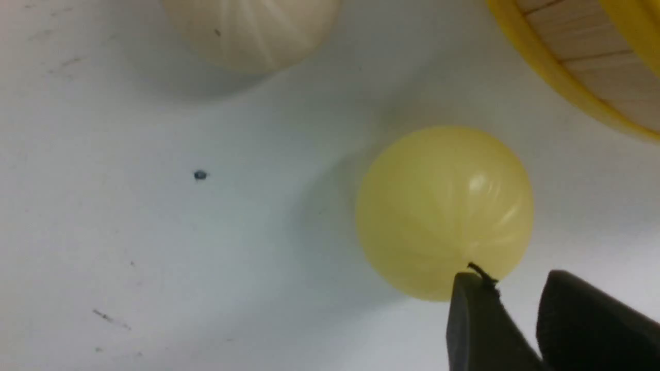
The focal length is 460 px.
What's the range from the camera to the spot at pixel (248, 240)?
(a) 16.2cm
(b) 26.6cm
a

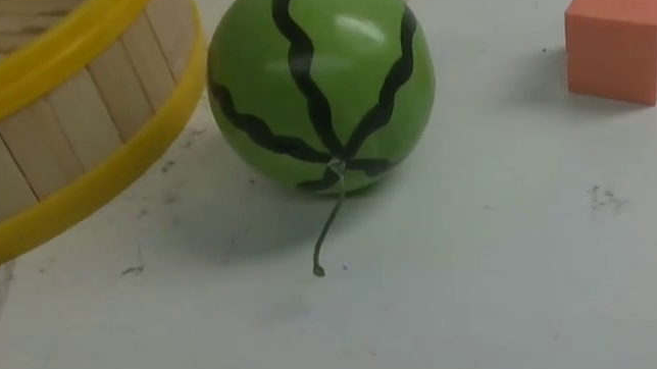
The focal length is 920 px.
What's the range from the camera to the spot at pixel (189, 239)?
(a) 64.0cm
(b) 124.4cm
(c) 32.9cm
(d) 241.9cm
c

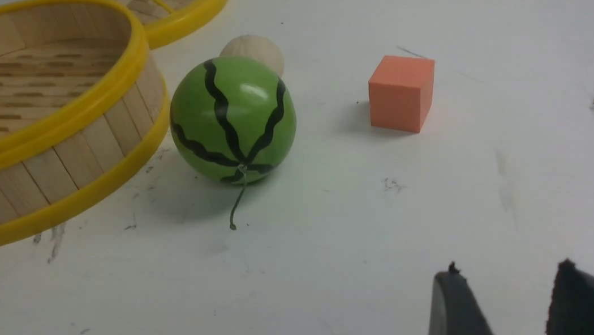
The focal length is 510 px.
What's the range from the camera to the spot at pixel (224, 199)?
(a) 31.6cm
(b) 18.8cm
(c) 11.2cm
a

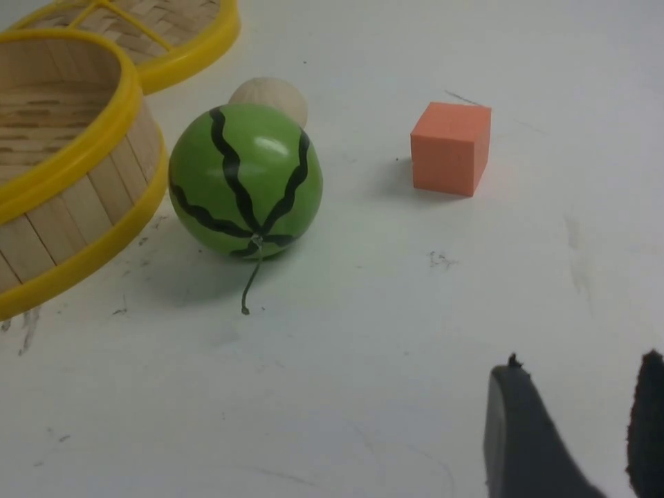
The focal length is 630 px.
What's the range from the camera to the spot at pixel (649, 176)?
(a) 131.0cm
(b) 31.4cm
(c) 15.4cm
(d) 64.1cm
b

